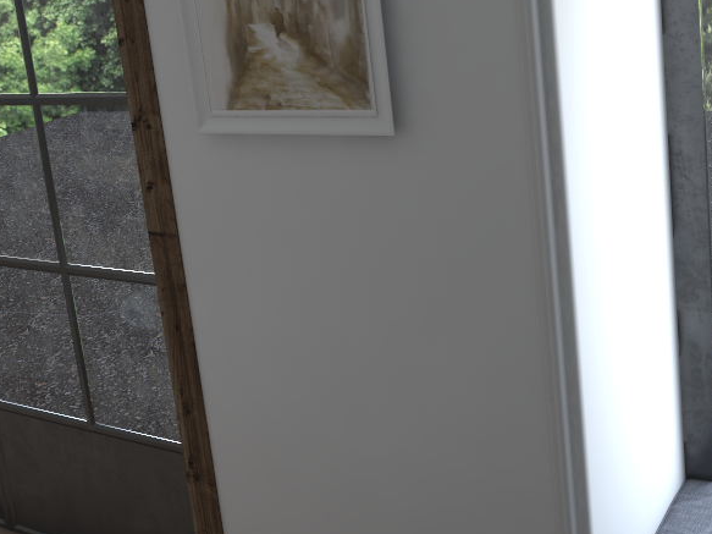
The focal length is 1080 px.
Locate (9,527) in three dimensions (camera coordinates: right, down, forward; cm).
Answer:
(-100, 75, 313)

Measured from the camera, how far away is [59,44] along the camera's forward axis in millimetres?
2410

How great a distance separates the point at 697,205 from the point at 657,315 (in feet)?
0.78

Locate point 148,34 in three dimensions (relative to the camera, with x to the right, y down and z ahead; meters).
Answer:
(-0.41, -0.46, 2.08)

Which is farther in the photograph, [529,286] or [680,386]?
[680,386]

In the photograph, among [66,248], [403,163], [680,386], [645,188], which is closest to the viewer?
[403,163]

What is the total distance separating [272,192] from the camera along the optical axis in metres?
2.06

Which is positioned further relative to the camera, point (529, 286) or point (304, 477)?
point (304, 477)

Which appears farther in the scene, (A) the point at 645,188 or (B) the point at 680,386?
(B) the point at 680,386

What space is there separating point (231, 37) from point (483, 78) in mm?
491

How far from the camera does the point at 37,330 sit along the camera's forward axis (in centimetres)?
278

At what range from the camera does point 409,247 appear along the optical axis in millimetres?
1944

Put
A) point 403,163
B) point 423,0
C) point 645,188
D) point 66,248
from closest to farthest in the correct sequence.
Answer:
point 423,0
point 403,163
point 645,188
point 66,248

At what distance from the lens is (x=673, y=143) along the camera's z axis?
88.6 inches

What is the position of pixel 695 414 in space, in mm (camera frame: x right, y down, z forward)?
(716, 306, 2438)

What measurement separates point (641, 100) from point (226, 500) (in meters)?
1.20

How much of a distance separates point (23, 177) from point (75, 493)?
880mm

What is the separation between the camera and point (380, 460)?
7.04 ft

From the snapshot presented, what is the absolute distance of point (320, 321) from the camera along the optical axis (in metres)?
2.10

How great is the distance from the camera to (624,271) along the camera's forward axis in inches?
80.8

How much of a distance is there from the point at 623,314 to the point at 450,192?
434 mm

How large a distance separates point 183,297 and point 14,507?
120 centimetres

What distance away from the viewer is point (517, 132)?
5.79 ft
